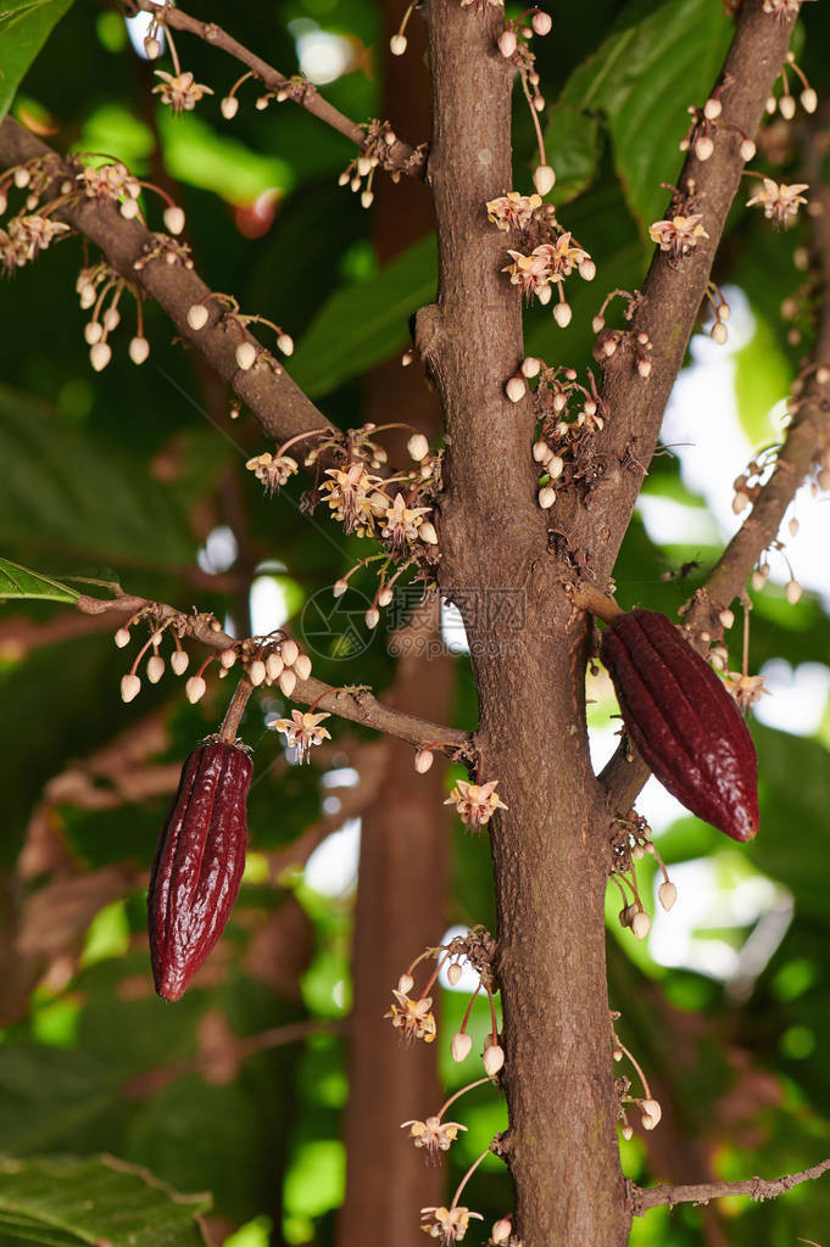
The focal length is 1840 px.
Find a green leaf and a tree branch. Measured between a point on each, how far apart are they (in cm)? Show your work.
Green leaf: pixel (365, 320), depth ~ 73.9 cm
Tree branch: pixel (307, 687), depth ~ 50.1 cm
Gap across the image ~ 13.9 cm
Depth gap = 73.9 - 50.1 = 23.8 cm
Straight-line distance = sqrt(gap across the image**2 + depth gap**2) = sqrt(13.9**2 + 23.8**2) = 27.6 cm
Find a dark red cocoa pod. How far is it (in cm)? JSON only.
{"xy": [198, 865], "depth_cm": 49.7}
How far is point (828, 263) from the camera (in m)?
0.711
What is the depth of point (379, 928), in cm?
90.8
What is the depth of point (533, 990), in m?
0.495
